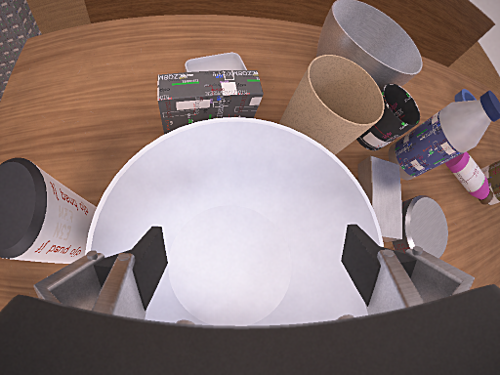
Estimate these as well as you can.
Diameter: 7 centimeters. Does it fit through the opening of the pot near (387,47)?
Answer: Yep
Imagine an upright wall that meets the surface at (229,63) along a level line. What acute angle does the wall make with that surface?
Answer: 90 deg
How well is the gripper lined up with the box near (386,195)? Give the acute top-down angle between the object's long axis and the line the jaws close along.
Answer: 81 deg
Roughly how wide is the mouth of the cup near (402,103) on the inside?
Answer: 5 centimeters
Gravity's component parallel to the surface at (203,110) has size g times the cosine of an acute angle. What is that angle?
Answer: 0 deg
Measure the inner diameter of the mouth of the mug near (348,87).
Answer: 7 centimeters
